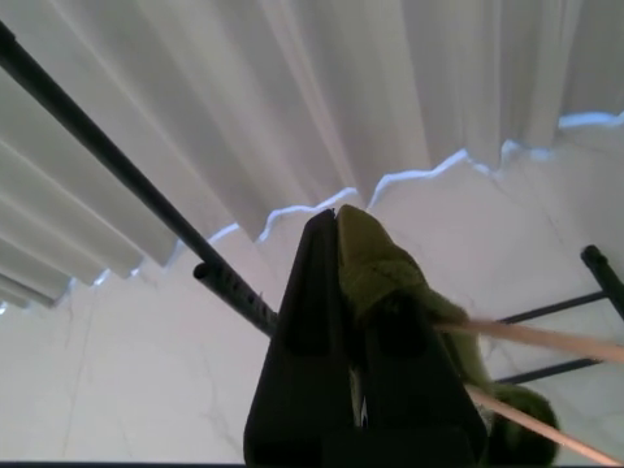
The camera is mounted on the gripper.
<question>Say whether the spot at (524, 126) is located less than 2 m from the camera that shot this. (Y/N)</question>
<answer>Y</answer>
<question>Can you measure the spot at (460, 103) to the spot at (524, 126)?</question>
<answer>0.23 m</answer>
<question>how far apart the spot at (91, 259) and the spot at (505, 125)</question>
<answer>1.47 m</answer>
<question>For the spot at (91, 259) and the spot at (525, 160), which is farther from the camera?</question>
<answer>the spot at (91, 259)</answer>
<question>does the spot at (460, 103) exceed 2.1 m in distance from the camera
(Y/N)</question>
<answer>N</answer>
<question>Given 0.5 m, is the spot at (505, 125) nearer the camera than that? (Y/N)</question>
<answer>N</answer>
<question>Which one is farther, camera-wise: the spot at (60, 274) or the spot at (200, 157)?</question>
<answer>the spot at (60, 274)</answer>
